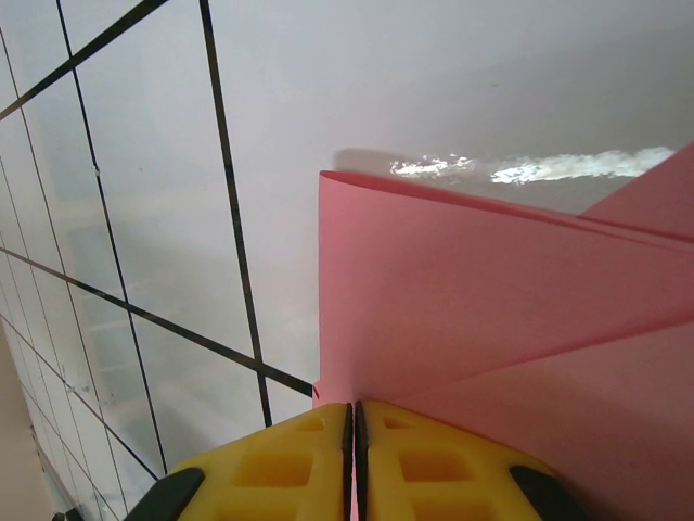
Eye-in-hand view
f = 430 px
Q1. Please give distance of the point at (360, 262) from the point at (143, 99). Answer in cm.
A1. 9.5 cm

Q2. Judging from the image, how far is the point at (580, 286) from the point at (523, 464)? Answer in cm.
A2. 2.8 cm

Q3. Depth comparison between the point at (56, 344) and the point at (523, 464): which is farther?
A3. The point at (56, 344)

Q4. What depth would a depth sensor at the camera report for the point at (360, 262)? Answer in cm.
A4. 8.2 cm

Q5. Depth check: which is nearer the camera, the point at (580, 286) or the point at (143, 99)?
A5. The point at (580, 286)

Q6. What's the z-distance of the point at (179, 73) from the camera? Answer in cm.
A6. 11.3 cm

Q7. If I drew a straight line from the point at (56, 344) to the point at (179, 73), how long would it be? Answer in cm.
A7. 30.3 cm

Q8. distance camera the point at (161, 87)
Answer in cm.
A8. 12.1 cm

